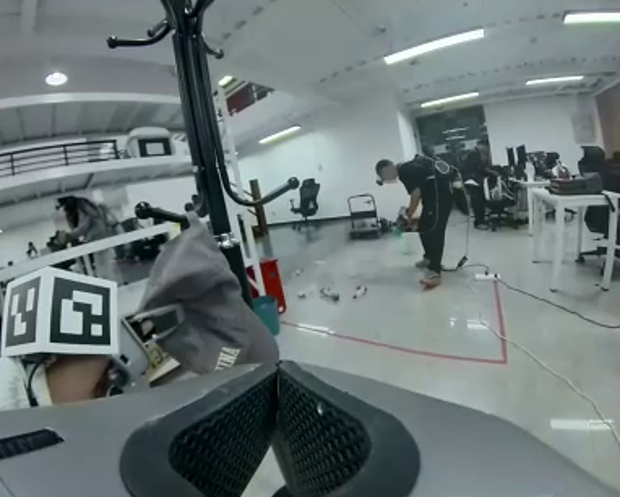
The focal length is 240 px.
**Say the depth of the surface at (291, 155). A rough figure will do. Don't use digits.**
four hundred ninety centimetres

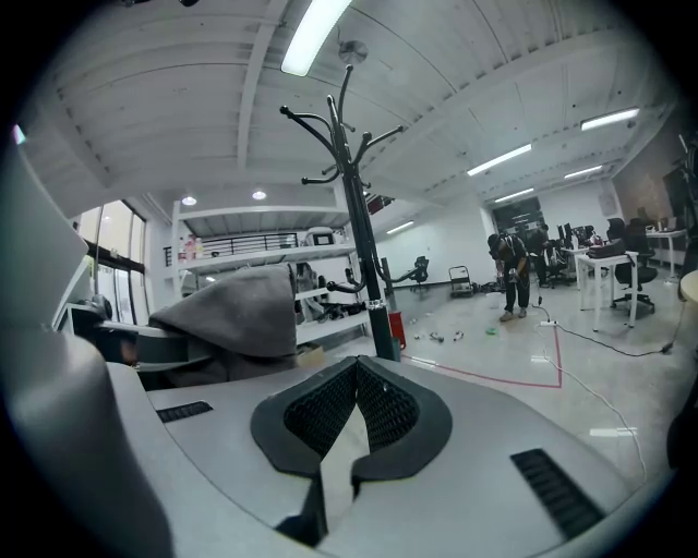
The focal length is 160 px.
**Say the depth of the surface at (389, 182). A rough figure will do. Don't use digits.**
two hundred ninety centimetres

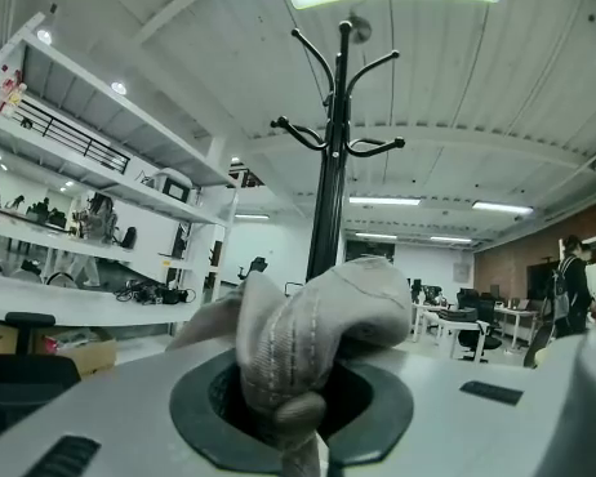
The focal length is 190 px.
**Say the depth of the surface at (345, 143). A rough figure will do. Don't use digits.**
thirty-six centimetres

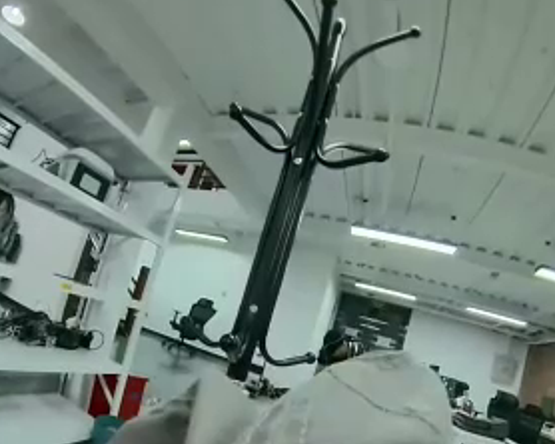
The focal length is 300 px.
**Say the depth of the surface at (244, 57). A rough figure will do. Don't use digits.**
two hundred sixteen centimetres

